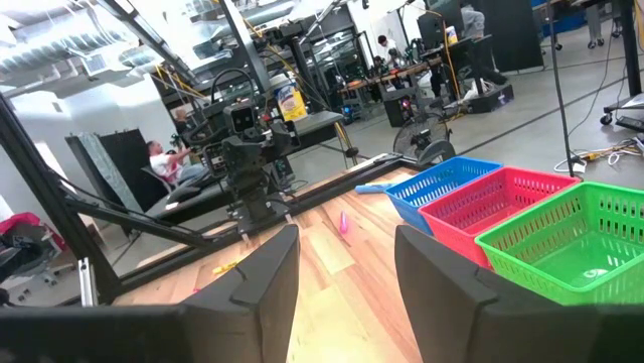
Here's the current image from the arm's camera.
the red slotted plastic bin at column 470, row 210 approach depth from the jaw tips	13 inches
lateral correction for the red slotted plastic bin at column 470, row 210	right
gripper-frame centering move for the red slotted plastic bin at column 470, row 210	right: 8 inches; down: 5 inches
